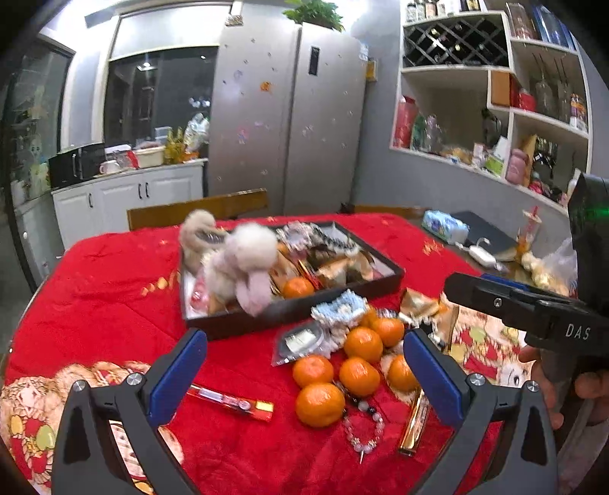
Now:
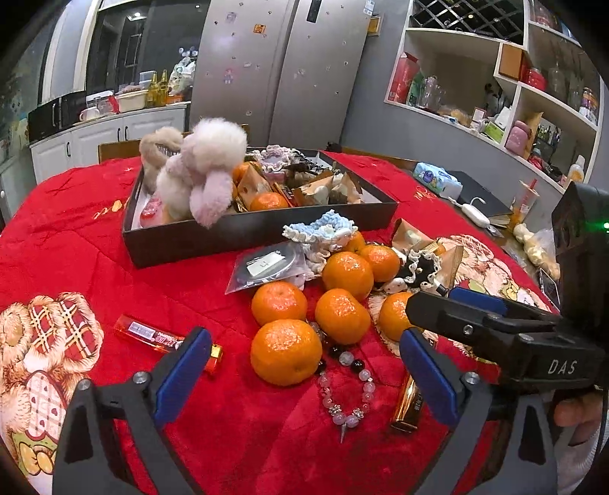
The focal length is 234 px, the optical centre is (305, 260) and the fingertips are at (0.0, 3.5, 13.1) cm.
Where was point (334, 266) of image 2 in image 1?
[352, 339]
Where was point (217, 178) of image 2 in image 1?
[258, 276]
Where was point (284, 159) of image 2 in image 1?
[305, 237]
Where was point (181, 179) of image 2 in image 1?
[226, 274]
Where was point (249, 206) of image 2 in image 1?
[282, 289]
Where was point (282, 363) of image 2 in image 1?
[318, 412]
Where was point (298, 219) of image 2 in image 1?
[322, 299]
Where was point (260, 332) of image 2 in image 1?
[301, 393]
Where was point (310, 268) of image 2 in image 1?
[334, 341]
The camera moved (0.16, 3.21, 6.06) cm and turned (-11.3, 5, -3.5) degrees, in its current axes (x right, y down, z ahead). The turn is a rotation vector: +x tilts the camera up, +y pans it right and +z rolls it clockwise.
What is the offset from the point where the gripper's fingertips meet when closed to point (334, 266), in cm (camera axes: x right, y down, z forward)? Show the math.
Match in image 1: (352, 339)
Lens distortion: too large to triangulate
Depth ≈ 17.6 cm
Right of the camera = (x - centre x) · depth / focal length = (334 - 305) · 17.6 / 234 = 2.2 cm
Down from the camera = (y - centre y) · depth / focal length = (266 - 260) · 17.6 / 234 = 0.5 cm
From the fingertips = (right, down, depth) - fingertips = (2.2, 0.5, 17.6) - (0.0, 3.5, 13.1) = (2.2, -3.0, 4.5) cm
Is that point where the fingertips would close? no
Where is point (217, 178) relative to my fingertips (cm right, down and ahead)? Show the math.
Match in image 1: (258, 276)
Lens distortion: too large to triangulate
Depth ≈ 16.4 cm
Right of the camera ≈ -6.8 cm
Down from the camera ≈ -6.4 cm
From the fingertips = (right, down, depth) - fingertips = (-6.8, -6.4, 16.4) - (0.0, 3.5, 13.1) = (-6.8, -9.9, 3.3) cm
Is that point where the fingertips would close? no
